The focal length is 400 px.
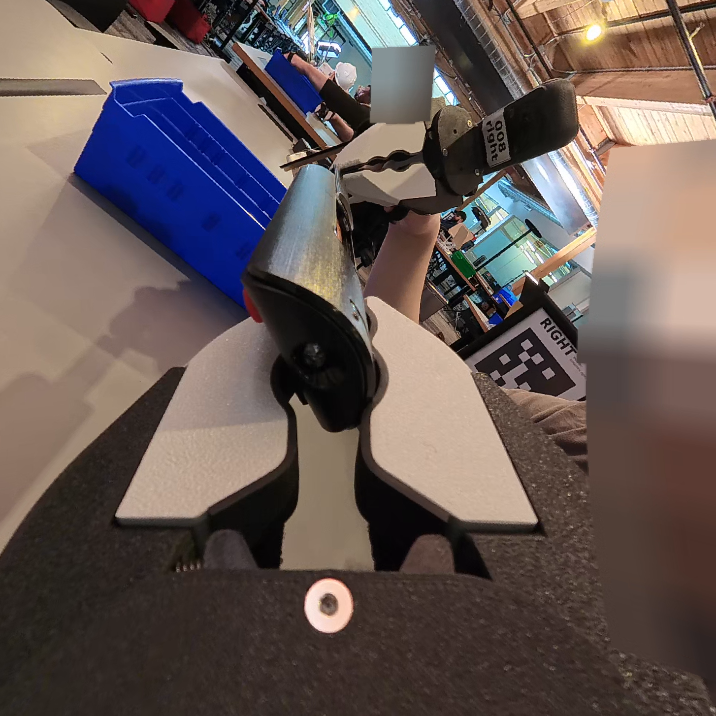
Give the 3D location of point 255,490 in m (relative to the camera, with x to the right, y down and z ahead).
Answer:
(-0.018, 0.022, 0.068)

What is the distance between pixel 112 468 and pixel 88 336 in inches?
10.87

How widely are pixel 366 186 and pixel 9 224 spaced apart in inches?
11.00

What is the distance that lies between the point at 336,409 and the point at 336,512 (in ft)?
1.141

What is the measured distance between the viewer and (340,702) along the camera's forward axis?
45 mm

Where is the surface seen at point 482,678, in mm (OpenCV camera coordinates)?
(13, 35, 48)

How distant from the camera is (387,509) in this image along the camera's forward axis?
7.4cm

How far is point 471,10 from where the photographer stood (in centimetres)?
449.8

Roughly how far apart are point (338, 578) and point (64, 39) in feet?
2.647

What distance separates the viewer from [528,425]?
0.085m

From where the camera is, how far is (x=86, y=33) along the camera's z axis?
25.98 inches

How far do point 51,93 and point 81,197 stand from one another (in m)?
0.183

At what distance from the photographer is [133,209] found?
0.402m

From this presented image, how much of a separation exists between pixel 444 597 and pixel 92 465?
0.061 meters

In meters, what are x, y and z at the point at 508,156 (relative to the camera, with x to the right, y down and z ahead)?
(0.120, -0.165, 0.318)

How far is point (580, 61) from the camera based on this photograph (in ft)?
15.366

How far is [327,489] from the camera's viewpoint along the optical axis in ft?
1.379

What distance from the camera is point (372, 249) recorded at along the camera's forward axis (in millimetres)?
2319
